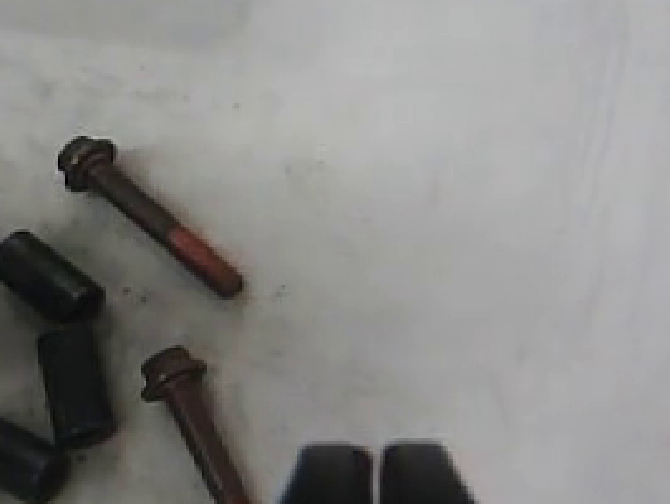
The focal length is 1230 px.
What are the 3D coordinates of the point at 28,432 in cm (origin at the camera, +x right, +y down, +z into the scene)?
(-9.2, 5.4, 38.0)

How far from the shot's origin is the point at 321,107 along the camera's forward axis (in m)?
0.406

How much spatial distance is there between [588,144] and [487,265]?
0.050 m

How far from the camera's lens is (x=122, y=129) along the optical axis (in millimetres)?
419

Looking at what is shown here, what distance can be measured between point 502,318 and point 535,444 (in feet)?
0.126

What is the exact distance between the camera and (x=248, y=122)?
410 millimetres

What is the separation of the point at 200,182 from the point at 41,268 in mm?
57

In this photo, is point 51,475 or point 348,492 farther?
point 51,475

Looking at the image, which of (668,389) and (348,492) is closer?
(348,492)

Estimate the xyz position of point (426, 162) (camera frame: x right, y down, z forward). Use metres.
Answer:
(0.029, -0.029, 0.392)

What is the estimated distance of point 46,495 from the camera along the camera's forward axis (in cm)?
37.3

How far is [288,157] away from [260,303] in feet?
0.163

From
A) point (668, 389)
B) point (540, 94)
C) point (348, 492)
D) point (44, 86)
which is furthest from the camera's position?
point (44, 86)

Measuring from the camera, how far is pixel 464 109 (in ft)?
1.296

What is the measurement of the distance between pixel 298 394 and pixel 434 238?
2.49 inches

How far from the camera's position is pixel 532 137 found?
0.387 m

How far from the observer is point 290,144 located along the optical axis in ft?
1.324

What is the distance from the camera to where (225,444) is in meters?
0.375

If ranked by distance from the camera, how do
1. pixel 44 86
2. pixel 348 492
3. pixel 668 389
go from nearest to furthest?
pixel 348 492 < pixel 668 389 < pixel 44 86

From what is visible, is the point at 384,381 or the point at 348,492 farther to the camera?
the point at 384,381

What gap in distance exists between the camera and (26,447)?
37.3 cm

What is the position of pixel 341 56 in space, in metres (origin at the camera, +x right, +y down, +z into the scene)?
(0.002, -0.065, 0.411)
